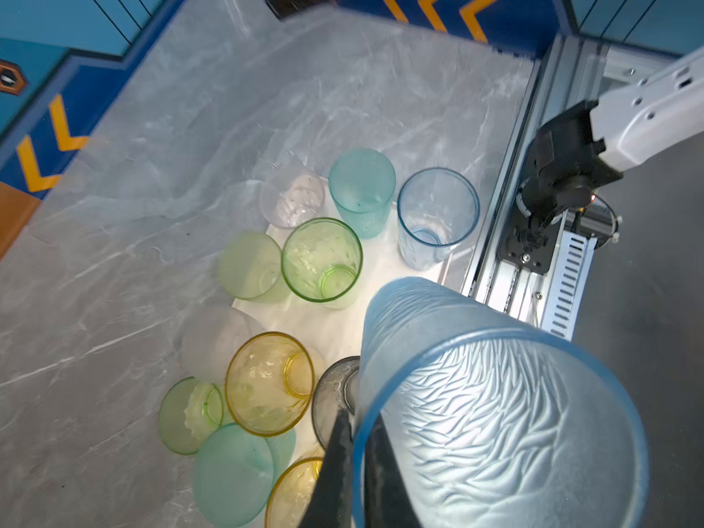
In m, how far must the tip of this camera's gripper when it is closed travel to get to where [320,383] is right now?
0.18

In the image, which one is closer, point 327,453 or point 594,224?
point 327,453

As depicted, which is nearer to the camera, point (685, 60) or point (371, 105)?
point (685, 60)

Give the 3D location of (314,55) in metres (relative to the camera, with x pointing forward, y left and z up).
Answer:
(0.554, 0.069, 0.368)

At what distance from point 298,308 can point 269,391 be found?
0.499ft

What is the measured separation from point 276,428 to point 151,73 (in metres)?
0.66

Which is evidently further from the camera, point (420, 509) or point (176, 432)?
point (176, 432)

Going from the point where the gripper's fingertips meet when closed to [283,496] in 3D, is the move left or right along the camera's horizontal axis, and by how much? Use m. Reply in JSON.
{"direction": "left", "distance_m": 0.058}

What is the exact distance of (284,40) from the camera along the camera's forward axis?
0.57 meters

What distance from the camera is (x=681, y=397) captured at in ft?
1.17

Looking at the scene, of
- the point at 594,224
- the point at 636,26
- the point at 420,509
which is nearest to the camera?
the point at 420,509

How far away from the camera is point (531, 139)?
0.47 meters

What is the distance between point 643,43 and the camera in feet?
1.58

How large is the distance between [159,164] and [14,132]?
21.4 cm

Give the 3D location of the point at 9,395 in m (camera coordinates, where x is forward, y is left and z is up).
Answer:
(0.444, 0.494, -0.178)

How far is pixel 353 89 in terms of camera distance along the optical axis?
52.5 cm

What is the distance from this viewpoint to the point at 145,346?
44.3 cm

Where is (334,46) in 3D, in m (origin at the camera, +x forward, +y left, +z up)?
(0.555, 0.033, 0.384)

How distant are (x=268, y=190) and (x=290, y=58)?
0.26 metres

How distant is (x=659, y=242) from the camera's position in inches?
15.98

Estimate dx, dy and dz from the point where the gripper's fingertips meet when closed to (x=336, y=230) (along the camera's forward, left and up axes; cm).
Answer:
(22.9, 1.8, 8.4)

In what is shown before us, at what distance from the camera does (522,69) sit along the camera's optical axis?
501mm

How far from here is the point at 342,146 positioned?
1.633 feet

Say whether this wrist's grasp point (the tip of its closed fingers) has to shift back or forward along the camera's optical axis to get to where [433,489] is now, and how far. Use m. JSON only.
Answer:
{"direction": "forward", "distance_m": 0.019}

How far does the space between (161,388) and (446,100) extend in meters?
0.61

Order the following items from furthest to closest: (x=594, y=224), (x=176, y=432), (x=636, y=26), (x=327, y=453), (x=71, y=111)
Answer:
(x=71, y=111)
(x=636, y=26)
(x=594, y=224)
(x=176, y=432)
(x=327, y=453)

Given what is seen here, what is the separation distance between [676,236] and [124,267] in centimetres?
82.0
